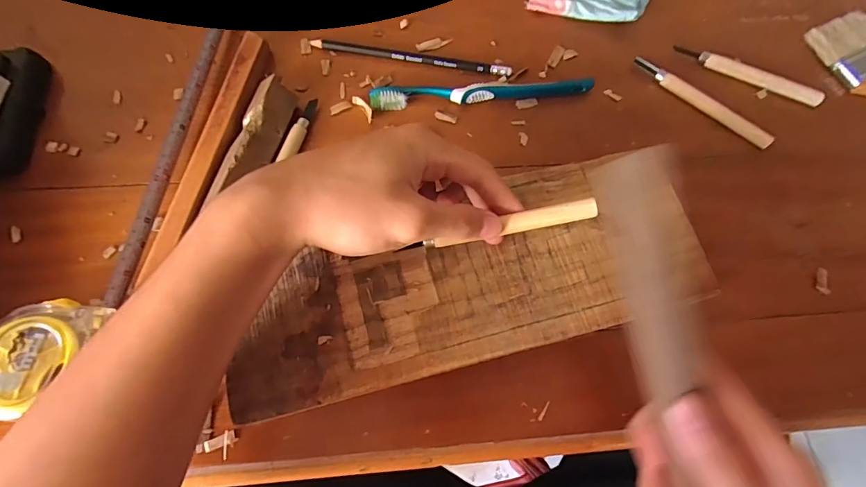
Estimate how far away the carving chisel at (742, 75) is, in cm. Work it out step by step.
Edge pixels: (674, 46), (822, 101)
Physical size across the line of sight ≈ 14.0 cm
Apparent size = √((822 - 674)² + (101 - 46)²) = 158 px
Focal length ≈ 420 px
Distance from the camera = focal length · physical size / apparent size = 420 · 14.0 / 158 = 37.2 cm
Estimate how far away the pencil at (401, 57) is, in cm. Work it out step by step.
Edge pixels: (309, 42), (512, 73)
Physical size across the line of sight ≈ 17.8 cm
Apparent size = √((512 - 309)² + (73 - 42)²) = 205 px
Distance from the camera = focal length · physical size / apparent size = 420 · 17.8 / 205 = 36.5 cm
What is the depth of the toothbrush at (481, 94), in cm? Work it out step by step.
Edge pixels: (369, 99), (589, 90)
Physical size across the line of sight ≈ 18.5 cm
Apparent size = √((589 - 369)² + (99 - 90)²) = 220 px
Distance from the camera = focal length · physical size / apparent size = 420 · 18.5 / 220 = 35.3 cm
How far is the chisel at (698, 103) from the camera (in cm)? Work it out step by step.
Edge pixels: (634, 58), (770, 145)
Physical size across the line of sight ≈ 13.7 cm
Apparent size = √((770 - 634)² + (145 - 58)²) = 161 px
Distance from the camera = focal length · physical size / apparent size = 420 · 13.7 / 161 = 35.7 cm
